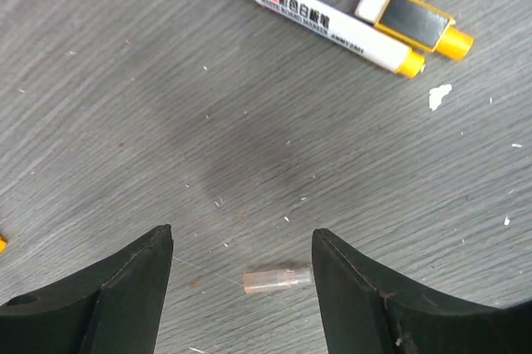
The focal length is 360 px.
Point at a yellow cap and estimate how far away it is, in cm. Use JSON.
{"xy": [455, 42], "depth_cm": 12.9}
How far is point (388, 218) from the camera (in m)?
0.16
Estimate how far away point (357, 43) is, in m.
0.14
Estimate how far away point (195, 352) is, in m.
0.21
